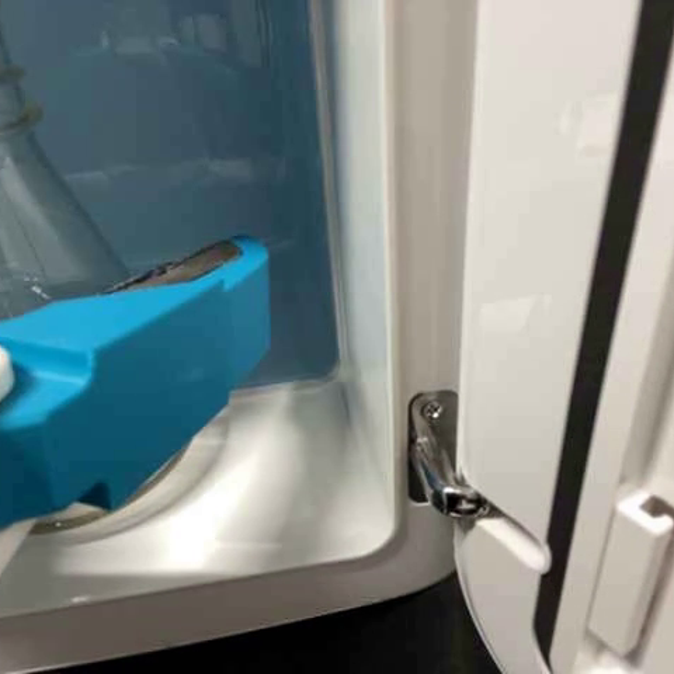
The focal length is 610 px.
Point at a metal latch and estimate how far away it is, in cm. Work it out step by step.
Location: (455, 499)
Endpoints: (422, 393), (462, 517)
Apparent size = √((462 - 422)² + (517 - 393)²) = 130 px
Actual size ≈ 2.9 cm
Distance = focal length · actual size / apparent size = 610 · 2.9 / 130 = 13.6 cm
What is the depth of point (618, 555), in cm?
10.6
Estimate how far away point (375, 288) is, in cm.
14.2
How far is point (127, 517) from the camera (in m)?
0.18
